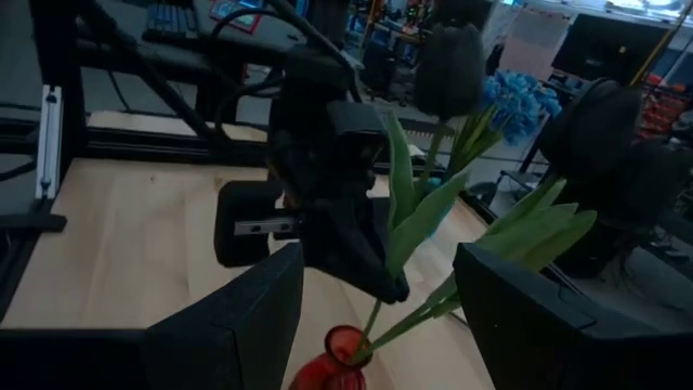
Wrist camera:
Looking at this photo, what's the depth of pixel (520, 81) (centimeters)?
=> 47.6
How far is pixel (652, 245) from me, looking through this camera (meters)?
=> 2.385
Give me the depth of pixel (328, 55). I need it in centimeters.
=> 29.8
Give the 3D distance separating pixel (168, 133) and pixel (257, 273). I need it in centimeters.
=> 63.1
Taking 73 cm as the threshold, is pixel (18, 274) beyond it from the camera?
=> no
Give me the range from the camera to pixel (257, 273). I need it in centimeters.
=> 8.3
